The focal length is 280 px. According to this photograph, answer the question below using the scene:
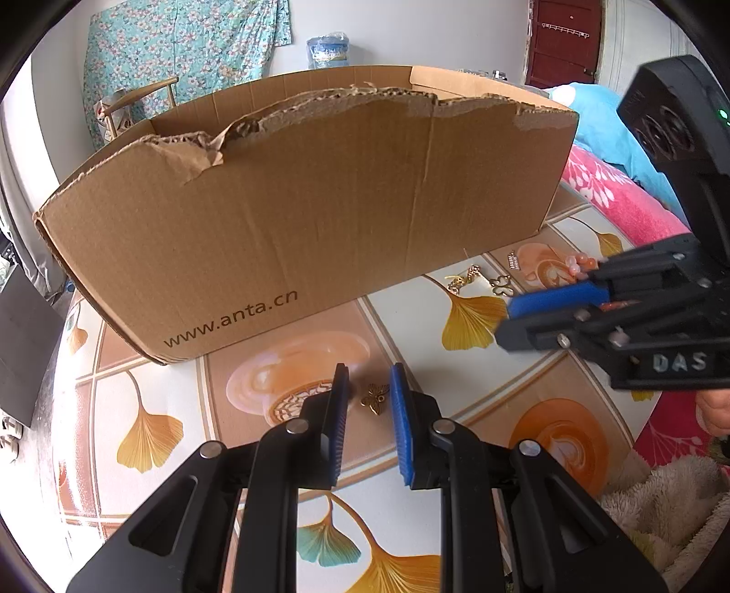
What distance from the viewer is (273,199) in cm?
9.1

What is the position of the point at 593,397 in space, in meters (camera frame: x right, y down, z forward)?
(0.127, 0.051, 0.112)

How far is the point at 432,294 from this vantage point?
0.160 meters

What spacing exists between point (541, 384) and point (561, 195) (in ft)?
0.805

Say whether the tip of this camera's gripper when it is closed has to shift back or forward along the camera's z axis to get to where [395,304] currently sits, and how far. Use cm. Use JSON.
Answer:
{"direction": "forward", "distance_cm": 2.5}

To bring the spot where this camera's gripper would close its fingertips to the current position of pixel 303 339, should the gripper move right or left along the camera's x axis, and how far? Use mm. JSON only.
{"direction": "left", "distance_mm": 32}

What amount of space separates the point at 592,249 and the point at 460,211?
16.2 centimetres

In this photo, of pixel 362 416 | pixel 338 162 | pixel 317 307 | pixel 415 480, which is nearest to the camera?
pixel 415 480

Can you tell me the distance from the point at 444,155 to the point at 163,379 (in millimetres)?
184

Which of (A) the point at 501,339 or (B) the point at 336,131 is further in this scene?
(A) the point at 501,339

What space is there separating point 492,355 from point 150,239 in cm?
16.1

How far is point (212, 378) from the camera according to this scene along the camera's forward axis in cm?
12.7

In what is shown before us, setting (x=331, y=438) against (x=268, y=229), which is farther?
(x=268, y=229)

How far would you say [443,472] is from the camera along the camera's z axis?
6.4cm

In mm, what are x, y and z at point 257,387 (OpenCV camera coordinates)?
(-52, 39, 125)

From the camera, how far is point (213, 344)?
132 millimetres

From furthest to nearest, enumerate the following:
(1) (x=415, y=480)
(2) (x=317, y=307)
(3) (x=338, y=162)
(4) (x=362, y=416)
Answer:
(2) (x=317, y=307), (4) (x=362, y=416), (3) (x=338, y=162), (1) (x=415, y=480)

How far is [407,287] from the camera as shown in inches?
6.45

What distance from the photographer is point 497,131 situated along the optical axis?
4.13 inches

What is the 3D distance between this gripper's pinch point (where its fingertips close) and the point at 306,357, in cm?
3.1

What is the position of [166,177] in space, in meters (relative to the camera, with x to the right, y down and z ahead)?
(-0.062, -0.041, 0.065)

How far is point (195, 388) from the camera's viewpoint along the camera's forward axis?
12.3 centimetres

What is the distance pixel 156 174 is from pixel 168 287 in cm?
4.9

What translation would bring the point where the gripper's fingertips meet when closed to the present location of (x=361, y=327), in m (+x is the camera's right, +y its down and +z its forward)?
(-0.002, -0.024, 0.016)

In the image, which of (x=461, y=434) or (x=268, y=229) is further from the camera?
(x=268, y=229)

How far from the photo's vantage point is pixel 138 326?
0.325ft

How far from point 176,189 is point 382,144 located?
2.92 inches
